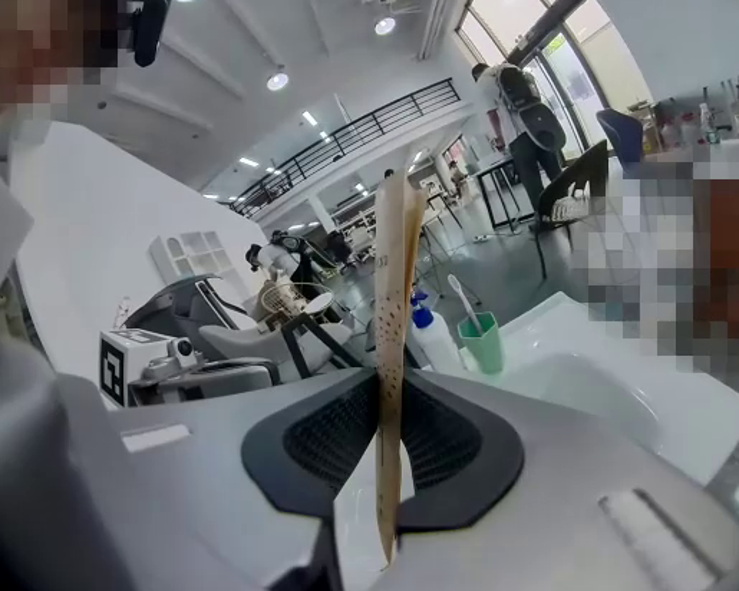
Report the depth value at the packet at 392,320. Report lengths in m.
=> about 0.099 m
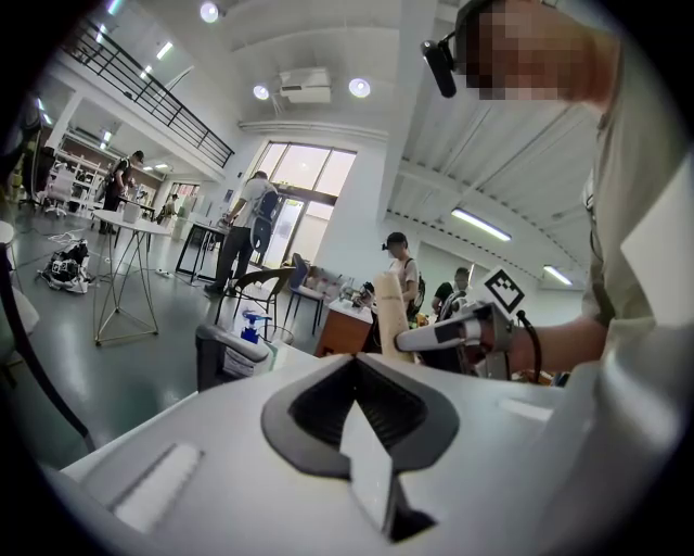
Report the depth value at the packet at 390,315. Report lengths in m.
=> about 0.212 m
